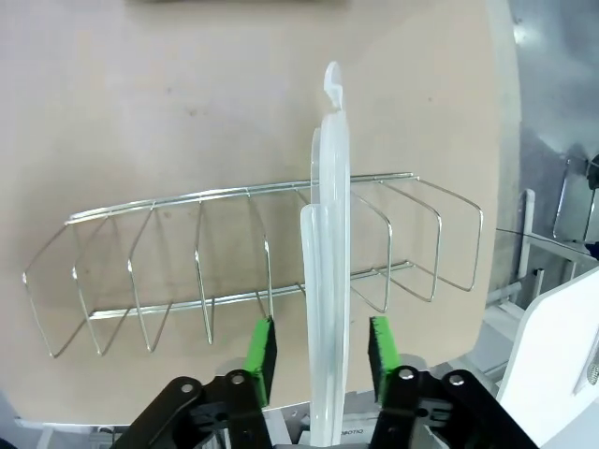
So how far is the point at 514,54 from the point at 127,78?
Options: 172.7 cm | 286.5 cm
172.7 cm
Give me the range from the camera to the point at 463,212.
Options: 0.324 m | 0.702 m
0.324 m
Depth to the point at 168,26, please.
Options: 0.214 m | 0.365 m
0.214 m
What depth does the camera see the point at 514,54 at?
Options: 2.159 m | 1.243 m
1.243 m
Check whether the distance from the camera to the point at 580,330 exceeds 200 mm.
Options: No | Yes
Yes
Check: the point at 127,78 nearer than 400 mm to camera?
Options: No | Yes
Yes
